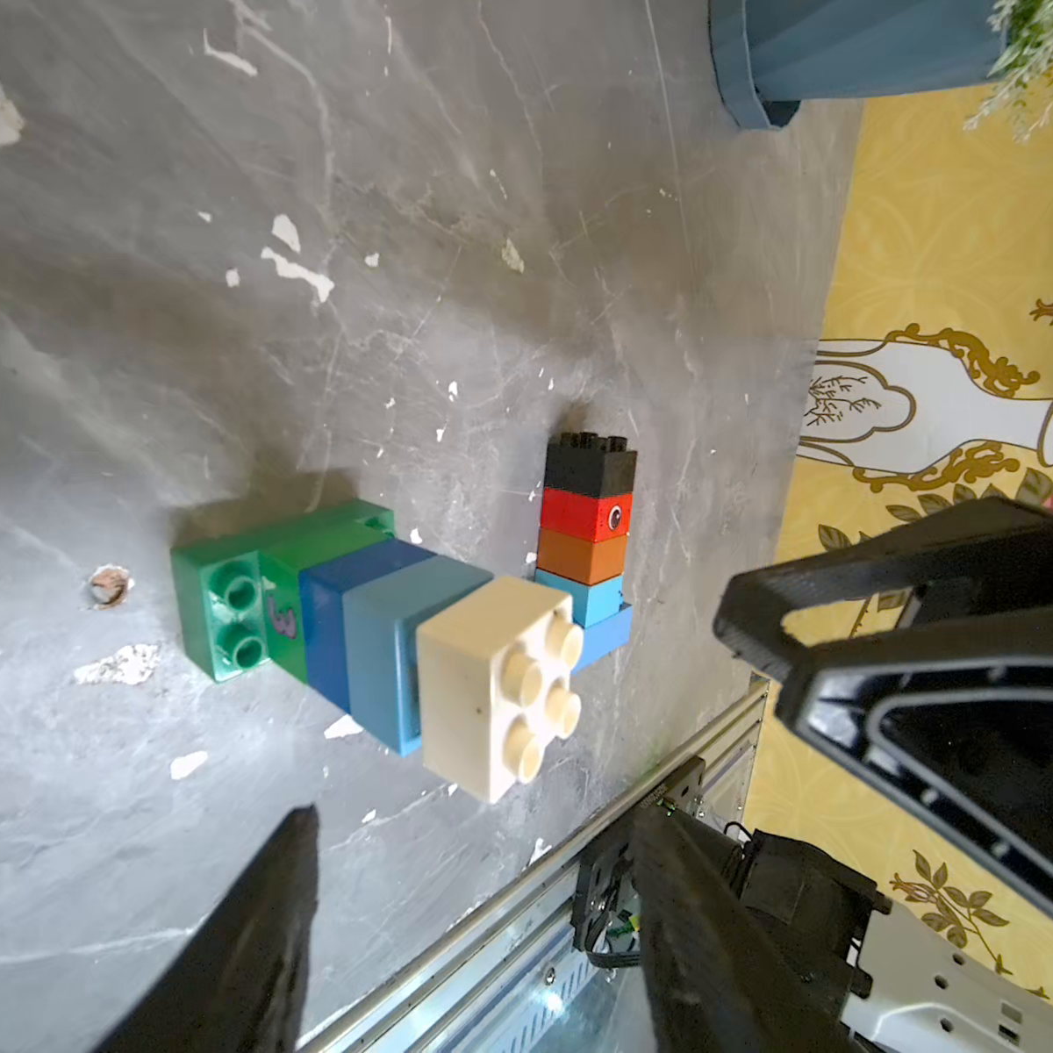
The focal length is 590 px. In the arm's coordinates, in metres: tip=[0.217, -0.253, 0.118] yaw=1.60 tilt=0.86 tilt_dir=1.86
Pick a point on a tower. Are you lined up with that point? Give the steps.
Tower: at (387, 638)
Where the gripper would land if lowered vertically: (206, 650)
Gap right in the picture ≈ 0.015 m
Gap up in the picture ≈ 0.017 m
Picture right, in the arm's axes = (cos(yaw), sin(yaw)) = (cos(1.60), sin(1.60)) = (-0.029, 1.000)
Picture up, in the arm's axes = (-sin(yaw), cos(yaw)) = (-1.000, -0.029)
Move = gap right · picture right + gap up · picture up = 0.015 · (-0.029, 1.000) + 0.017 · (-1.000, -0.029) = (-0.017, 0.015) m
Target = tip + move = (0.217, -0.253) + (-0.017, 0.015) = (0.200, -0.238) m
Length of the move = √((-0.017)² + 0.015²) = 0.023 m
Lined up (within 0.02 m)? 0.023 ≥ 0.02, so no
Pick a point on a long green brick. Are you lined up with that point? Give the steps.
Long green brick: at (216, 603)
Where the gripper would land if lowered vertically: (206, 650)
Gap right in the picture ≈ 0.003 m
Gap up in the picture ≈ 0.012 m
Picture right, in the arm's axes = (cos(yaw), sin(yaw)) = (cos(1.60), sin(1.60)) = (-0.029, 1.000)
Picture up, in the arm's axes = (-sin(yaw), cos(yaw)) = (-1.000, -0.029)
Move = gap right · picture right + gap up · picture up = 0.003 · (-0.029, 1.000) + 0.012 · (-1.000, -0.029) = (-0.012, 0.003) m
Target = tip + move = (0.217, -0.253) + (-0.012, 0.003) = (0.205, -0.250) m
Length of the move = √((-0.012)² + 0.003²) = 0.012 m
Lined up (within 0.02 m)? 0.012 < 0.02, so yes
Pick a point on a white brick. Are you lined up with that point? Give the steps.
White brick: at (497, 682)
Where the gripper would land if lowered vertically: (206, 650)
Gap right in the picture ≈ 0.019 m
Gap up in the picture ≈ 0.015 m, after correcting for the viewing angle (in raw pixels, the point is below the landing spot)
Picture right, in the arm's axes = (cos(yaw), sin(yaw)) = (cos(1.60), sin(1.60)) = (-0.029, 1.000)
Picture up, in the arm's axes = (-sin(yaw), cos(yaw)) = (-1.000, -0.029)
Move = gap right · picture right + gap up · picture up = 0.019 · (-0.029, 1.000) + 0.015 · (-1.000, -0.029) = (-0.016, 0.019) m
Target = tip + move = (0.217, -0.253) + (-0.016, 0.019) = (0.201, -0.234) m
Length of the move = √((-0.016)² + 0.019²) = 0.025 m
Lined up (within 0.02 m)? 0.025 ≥ 0.02, so no
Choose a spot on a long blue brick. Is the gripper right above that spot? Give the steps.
Long blue brick: at (606, 633)
Where the gripper would land if lowered vertically: (206, 650)
Gap right in the picture ≈ 0.186 m
Gap up in the picture ≈ -0.058 m, after correcting for the viewing angle (in raw pixels, the point is above the landing spot)
Picture right, in the arm's axes = (cos(yaw), sin(yaw)) = (cos(1.60), sin(1.60)) = (-0.029, 1.000)
Picture up, in the arm's axes = (-sin(yaw), cos(yaw)) = (-1.000, -0.029)
Move = gap right · picture right + gap up · picture up = 0.186 · (-0.029, 1.000) + (-0.058) · (-1.000, -0.029) = (0.053, 0.188) m
Target = tip + move = (0.217, -0.253) + (0.053, 0.188) = (0.270, -0.065) m
Length of the move = √(0.053² + 0.188²) = 0.195 m
Lined up (within 0.02 m)? 0.195 ≥ 0.02, so no
